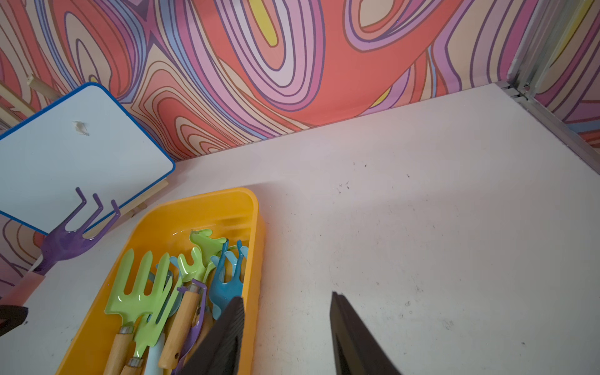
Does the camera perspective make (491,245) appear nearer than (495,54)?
Yes

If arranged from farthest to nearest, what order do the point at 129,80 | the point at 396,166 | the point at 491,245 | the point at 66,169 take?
the point at 129,80 > the point at 66,169 > the point at 396,166 > the point at 491,245

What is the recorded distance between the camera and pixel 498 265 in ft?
0.799

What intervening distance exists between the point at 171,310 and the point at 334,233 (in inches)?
10.73

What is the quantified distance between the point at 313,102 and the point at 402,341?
443 millimetres

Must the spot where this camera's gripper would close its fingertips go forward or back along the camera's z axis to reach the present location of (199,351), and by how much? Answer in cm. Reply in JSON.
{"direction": "back", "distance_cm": 3.1}

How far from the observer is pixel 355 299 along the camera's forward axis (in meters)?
0.268

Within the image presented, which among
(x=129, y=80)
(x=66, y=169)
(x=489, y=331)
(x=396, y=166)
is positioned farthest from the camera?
(x=129, y=80)

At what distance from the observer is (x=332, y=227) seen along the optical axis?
1.113ft

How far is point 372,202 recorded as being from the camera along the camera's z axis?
1.129 ft

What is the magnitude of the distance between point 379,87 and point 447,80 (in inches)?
5.40

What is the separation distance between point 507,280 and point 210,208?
1.410ft

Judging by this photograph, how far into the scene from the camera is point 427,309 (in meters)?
0.240

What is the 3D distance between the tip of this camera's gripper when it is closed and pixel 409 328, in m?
0.215

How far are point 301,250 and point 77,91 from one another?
48.0cm

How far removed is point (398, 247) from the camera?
0.289 m

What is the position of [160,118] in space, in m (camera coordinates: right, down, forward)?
(-0.350, -0.174, 0.568)

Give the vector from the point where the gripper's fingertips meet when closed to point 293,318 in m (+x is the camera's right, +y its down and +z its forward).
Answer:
(0.004, 0.110, 0.182)

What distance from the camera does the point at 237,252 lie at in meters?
0.355

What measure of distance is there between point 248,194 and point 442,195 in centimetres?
29.8

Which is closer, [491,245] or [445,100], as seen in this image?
[491,245]

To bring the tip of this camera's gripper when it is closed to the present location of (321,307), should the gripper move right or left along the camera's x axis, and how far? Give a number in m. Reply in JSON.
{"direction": "right", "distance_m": 0.041}

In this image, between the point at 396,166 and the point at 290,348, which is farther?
the point at 396,166

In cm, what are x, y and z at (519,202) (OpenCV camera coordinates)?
(30.4, 1.9, 27.8)

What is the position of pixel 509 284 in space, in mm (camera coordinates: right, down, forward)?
(241, 99, 231)

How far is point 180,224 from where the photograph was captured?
0.428m

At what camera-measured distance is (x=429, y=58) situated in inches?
16.42
